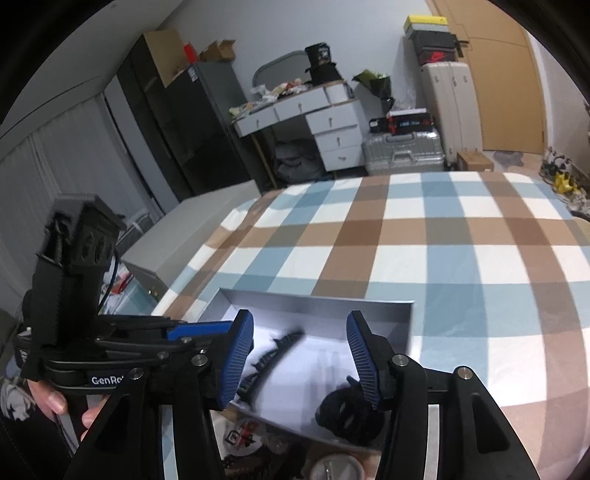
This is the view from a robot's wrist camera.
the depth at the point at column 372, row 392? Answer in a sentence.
The point at column 372, row 392 is at a depth of 6.9 centimetres.
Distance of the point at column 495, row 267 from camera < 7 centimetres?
no
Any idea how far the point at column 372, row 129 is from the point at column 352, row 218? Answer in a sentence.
The segment joining the point at column 372, row 129 and the point at column 352, row 218 has a length of 114.1 centimetres.
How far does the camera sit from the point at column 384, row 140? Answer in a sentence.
Looking through the camera, the point at column 384, row 140 is about 107.6 centimetres away.
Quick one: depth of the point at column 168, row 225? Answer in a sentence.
The range from the camera to the point at column 168, row 225 is 60.3 centimetres.
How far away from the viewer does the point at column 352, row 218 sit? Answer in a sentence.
Measured from the camera, the point at column 352, row 218 is 35.2 centimetres away.
